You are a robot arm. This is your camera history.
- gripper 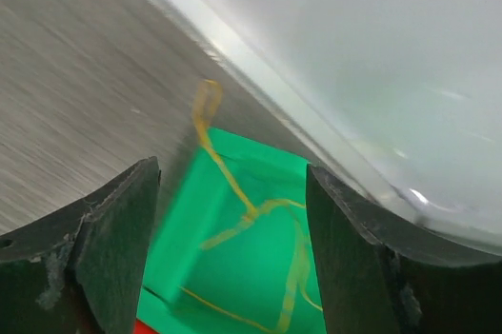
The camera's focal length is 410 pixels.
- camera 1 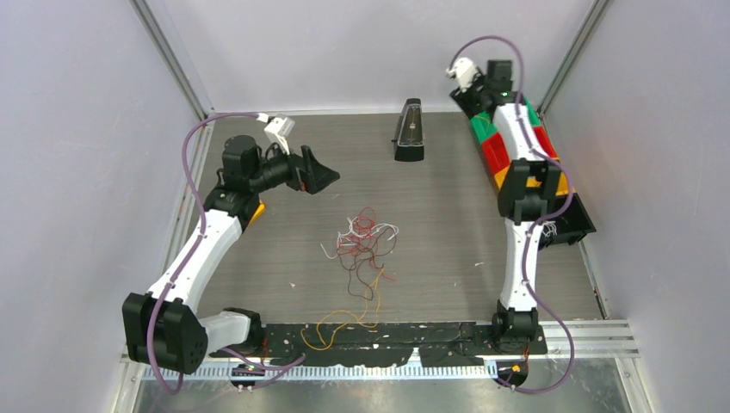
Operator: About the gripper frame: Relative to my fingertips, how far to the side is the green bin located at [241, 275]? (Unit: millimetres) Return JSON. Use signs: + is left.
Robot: {"left_mm": -5}
